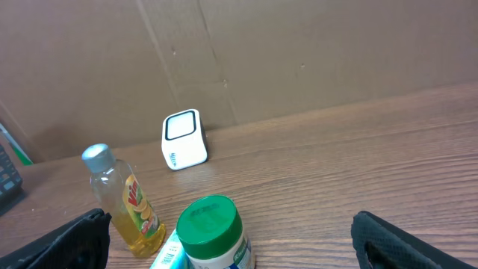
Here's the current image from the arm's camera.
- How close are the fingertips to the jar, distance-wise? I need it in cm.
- It measures 14.7 cm.
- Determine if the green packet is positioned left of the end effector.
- Yes
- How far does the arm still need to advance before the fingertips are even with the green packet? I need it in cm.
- 11.3 cm.
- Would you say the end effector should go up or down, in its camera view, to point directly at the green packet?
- Down.
